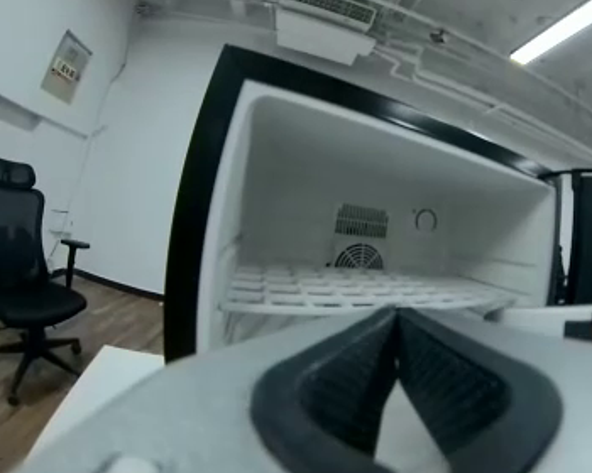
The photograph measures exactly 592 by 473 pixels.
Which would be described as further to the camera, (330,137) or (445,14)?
(445,14)

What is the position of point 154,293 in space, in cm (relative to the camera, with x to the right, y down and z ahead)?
(-152.2, 62.6, 280.6)

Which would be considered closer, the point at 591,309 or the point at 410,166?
the point at 591,309

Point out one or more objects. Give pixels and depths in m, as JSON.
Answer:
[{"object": "fan grille", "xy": [359, 254], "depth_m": 0.386}]

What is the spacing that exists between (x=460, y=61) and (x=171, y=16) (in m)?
3.488

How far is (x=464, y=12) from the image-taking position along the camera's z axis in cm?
161.7

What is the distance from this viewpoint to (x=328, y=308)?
22.4 centimetres

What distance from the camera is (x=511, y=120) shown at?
226.4 cm

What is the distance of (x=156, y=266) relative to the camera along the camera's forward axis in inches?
109.00

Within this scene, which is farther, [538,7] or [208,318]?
[538,7]

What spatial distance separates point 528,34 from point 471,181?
3.337m

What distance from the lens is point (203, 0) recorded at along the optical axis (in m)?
2.240

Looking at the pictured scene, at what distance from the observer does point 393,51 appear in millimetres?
1963

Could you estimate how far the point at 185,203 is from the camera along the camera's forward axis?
0.525 feet

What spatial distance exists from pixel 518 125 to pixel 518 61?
1404 mm

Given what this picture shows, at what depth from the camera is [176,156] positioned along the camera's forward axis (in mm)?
2593

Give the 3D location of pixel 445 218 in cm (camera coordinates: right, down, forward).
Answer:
(26.8, -2.5, 41.0)

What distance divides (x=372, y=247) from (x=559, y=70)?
13.128 ft
